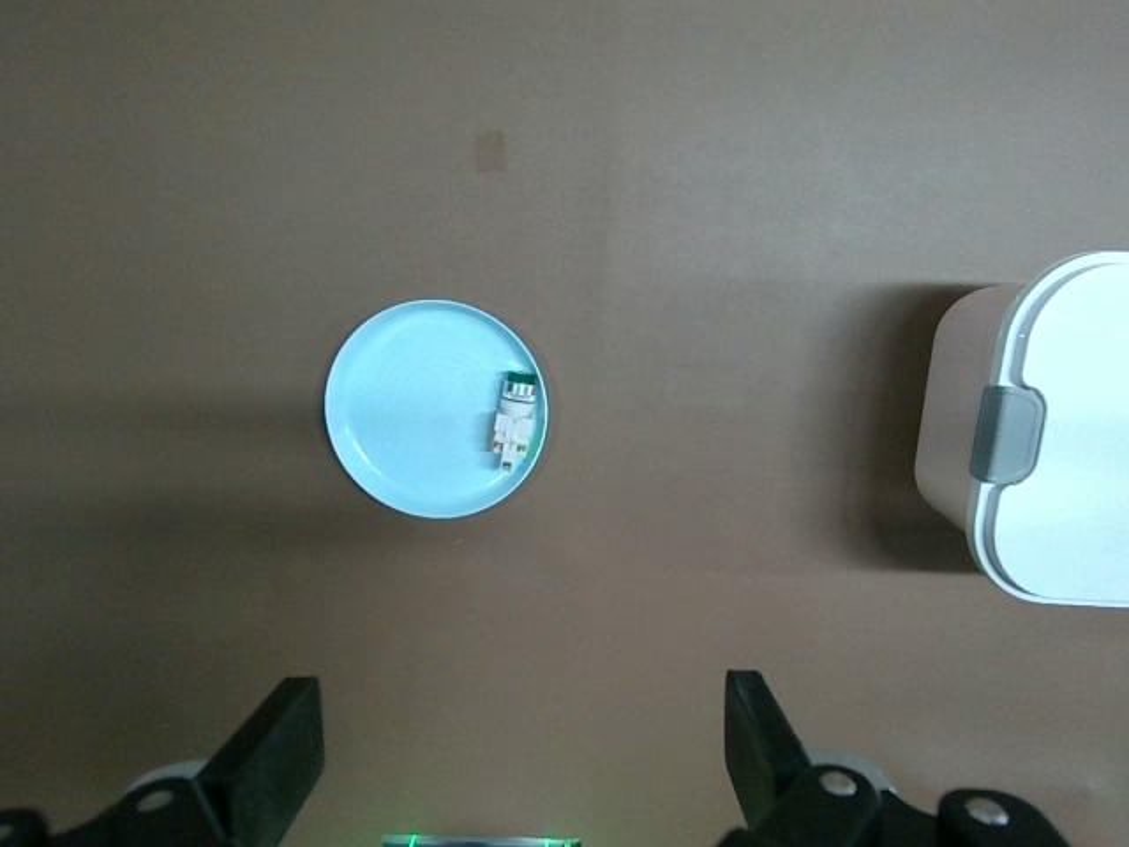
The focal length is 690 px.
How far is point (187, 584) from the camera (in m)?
0.614
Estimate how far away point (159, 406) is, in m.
0.580
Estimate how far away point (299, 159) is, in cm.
54.2
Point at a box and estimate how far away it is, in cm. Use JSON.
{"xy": [1059, 442], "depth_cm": 44.3}
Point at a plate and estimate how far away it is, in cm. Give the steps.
Pixel: (408, 424)
Edge pixels: (325, 409), (547, 409)
Size in pixels = 547 - 325 = 222 px
Actual size ≈ 18.6 cm
Distance from the camera = focal length * actual size / size in pixels = 690 * 18.6 / 222 = 57.8 cm
